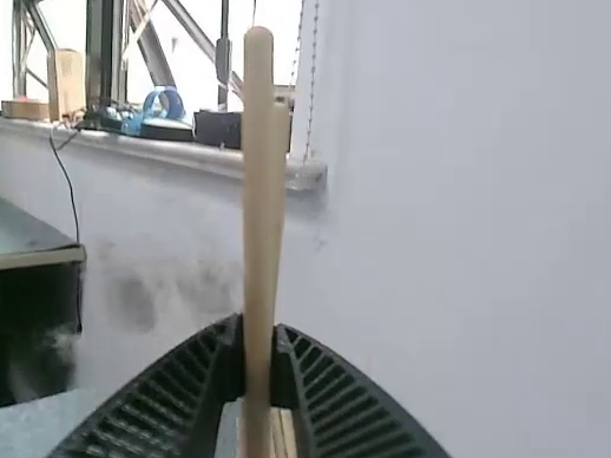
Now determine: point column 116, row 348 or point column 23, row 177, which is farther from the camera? point column 23, row 177
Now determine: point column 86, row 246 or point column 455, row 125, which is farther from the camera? point column 86, row 246
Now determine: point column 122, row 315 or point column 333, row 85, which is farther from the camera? point column 122, row 315
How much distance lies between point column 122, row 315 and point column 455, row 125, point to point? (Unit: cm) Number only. 75.6
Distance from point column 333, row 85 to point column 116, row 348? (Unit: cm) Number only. 71.5
